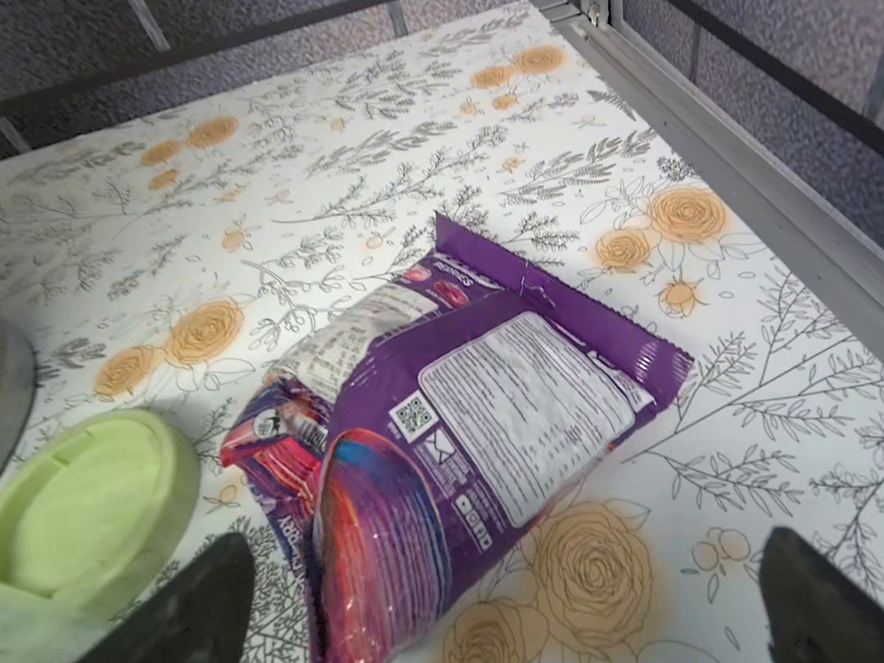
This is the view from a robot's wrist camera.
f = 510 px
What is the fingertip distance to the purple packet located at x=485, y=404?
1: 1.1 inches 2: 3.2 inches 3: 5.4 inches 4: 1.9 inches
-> 2
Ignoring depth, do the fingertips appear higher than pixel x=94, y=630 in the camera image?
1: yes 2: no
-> 1
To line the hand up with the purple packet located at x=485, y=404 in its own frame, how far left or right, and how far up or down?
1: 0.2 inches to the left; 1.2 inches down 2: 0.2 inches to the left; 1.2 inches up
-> 1
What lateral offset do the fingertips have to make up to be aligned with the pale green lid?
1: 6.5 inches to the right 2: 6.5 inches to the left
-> 2
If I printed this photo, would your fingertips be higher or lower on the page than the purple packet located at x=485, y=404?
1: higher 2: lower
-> 2
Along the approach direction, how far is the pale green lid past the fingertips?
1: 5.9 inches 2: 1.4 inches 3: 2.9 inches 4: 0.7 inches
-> 3
